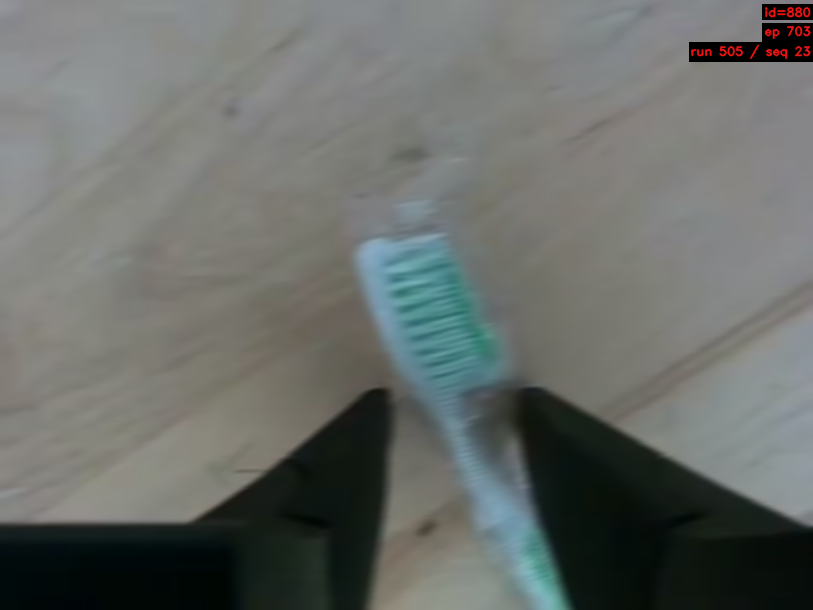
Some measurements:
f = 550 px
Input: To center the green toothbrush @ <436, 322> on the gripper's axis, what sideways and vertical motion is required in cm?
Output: Shift it 0.4 centimeters to the left and 2.2 centimeters up.
